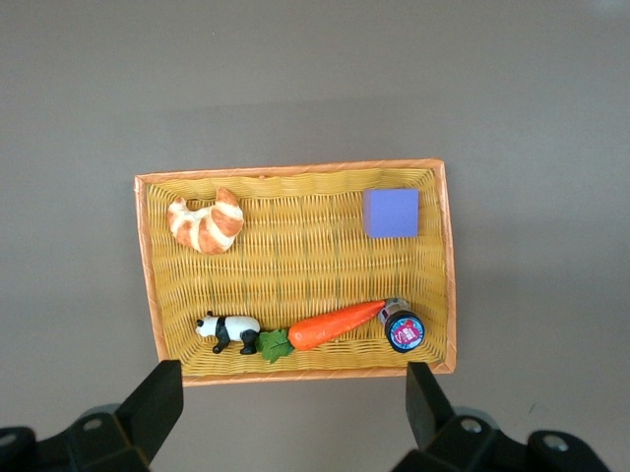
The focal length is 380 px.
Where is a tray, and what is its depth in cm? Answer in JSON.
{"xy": [302, 260], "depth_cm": 55.0}
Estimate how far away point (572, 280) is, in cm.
56.0
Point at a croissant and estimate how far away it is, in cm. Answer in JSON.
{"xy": [209, 230], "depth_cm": 49.8}
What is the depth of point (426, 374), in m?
0.137
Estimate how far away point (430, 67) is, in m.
0.528
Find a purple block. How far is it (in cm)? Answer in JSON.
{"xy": [390, 208], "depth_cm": 48.0}
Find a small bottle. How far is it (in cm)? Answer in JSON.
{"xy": [404, 324], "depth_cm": 47.3}
